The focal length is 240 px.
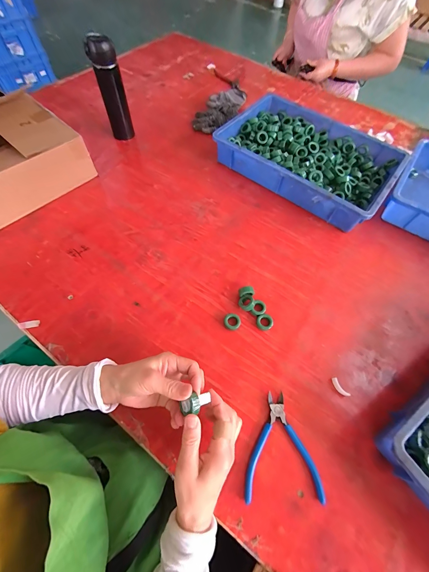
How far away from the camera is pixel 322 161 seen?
0.629m

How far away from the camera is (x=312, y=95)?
2.885ft

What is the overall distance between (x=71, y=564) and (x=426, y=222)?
81.4cm

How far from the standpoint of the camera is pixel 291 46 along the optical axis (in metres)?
1.073

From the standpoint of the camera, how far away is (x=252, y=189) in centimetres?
63.9

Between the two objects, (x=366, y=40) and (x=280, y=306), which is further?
(x=366, y=40)

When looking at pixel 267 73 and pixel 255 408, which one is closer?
pixel 255 408

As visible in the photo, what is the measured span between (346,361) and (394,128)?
2.743 ft

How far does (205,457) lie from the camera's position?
0.960 ft

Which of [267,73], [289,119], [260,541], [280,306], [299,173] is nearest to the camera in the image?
[260,541]

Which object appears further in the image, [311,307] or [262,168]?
[262,168]

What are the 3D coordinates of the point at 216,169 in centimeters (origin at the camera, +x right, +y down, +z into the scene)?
(0.5, -32.3, 67.2)

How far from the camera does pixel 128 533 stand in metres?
0.348

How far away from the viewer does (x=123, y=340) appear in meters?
0.442

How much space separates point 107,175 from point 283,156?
45.4 cm

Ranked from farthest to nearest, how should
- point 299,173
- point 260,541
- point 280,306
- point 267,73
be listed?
point 267,73
point 299,173
point 280,306
point 260,541

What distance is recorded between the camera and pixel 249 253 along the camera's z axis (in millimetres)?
549

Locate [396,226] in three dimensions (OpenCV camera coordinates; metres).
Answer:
(0.456, -0.149, 0.610)

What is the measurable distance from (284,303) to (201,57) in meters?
1.115

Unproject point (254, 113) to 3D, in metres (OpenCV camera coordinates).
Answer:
(0.114, -0.494, 0.696)

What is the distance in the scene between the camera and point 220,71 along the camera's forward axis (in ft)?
3.092

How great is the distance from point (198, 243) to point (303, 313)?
0.271 m

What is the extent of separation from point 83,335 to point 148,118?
27.89 inches
